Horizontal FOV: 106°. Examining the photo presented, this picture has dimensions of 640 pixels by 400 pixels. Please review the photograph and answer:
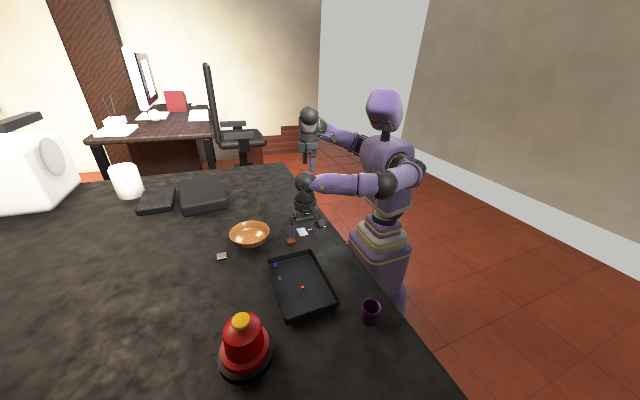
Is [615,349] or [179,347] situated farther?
[615,349]

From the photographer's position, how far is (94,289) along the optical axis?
0.66m

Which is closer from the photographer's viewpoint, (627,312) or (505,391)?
(505,391)

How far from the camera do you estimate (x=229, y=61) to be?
301.3 centimetres

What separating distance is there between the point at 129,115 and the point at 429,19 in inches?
169.97

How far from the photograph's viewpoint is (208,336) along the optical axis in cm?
56.6

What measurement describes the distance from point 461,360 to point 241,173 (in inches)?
60.18

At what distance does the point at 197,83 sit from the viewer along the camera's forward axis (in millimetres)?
2991

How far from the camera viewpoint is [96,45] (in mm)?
2429

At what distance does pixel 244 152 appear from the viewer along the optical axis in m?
2.68

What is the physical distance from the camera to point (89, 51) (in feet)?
7.97

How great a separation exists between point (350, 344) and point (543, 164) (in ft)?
11.03

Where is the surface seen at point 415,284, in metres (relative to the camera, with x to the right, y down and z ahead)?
(0.656, 0.580, 1.666)

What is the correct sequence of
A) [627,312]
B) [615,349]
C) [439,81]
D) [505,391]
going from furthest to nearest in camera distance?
1. [439,81]
2. [627,312]
3. [615,349]
4. [505,391]

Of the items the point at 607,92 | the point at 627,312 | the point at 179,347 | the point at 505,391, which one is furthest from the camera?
the point at 607,92

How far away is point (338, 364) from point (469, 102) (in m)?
3.94

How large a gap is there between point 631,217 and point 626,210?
0.07 metres

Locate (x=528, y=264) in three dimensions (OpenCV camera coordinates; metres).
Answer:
(1.624, 0.502, 1.890)

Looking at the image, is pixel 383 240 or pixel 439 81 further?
pixel 439 81

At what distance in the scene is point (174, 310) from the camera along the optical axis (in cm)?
62.0

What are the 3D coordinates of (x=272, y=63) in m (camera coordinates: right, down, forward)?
(-0.628, -1.805, 3.207)

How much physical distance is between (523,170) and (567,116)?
2.202ft

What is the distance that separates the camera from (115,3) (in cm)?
242.1
